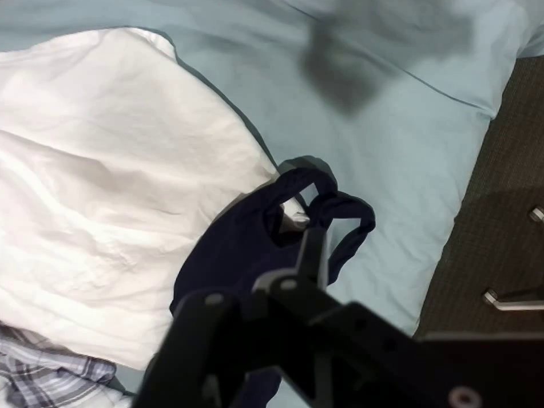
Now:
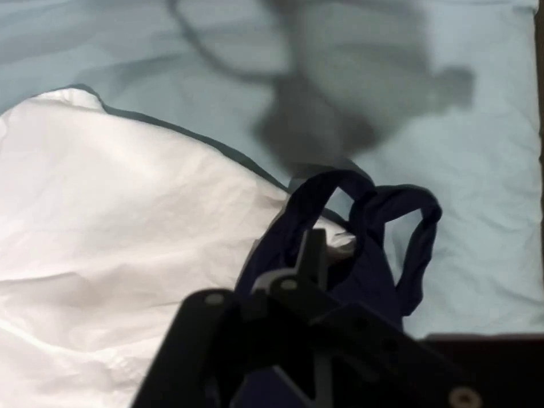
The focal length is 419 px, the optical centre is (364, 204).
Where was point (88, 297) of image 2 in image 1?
[109, 184]
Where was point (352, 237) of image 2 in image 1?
[307, 219]
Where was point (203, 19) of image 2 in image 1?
[272, 30]
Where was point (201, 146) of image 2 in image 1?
[233, 114]
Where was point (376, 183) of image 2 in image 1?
[339, 189]
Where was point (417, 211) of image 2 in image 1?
[358, 219]
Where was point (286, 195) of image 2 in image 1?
[275, 171]
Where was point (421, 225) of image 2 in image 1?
[356, 230]
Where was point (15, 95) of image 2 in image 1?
[114, 19]
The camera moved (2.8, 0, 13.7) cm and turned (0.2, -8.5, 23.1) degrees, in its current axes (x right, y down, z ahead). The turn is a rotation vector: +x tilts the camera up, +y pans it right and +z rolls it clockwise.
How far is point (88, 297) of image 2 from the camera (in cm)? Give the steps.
Same point in image 1: (109, 184)
Lens distortion: small
Without the rotation = (109, 184) rotated by (-0.2, 8.5, -23.1) degrees = (198, 269)
Parallax in x = 198 - 88 = 110 px
Pixels from centre = 198 - 364 = -166 px
Depth = (focal length * move right - pixels from centre * move ahead) / parallax = (419 * 2.8 - (-166) * 13.7) / 110 = (1173.2 - (-2274.2)) / 110 = 3447.4 / 110 = 31.3 cm
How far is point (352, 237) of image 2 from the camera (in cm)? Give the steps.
Same point in image 1: (307, 219)
Lens distortion: small
Without the rotation = (307, 219) rotated by (-0.2, 8.5, -23.1) degrees = (378, 229)
Parallax in x = 378 - 352 = 26 px
Pixels from centre = 378 - 364 = 14 px
Depth = (focal length * move right - pixels from centre * move ahead) / parallax = (419 * 2.8 - 14 * 13.7) / 26 = (1173.2 - 191.8) / 26 = 981.4 / 26 = 37.7 cm
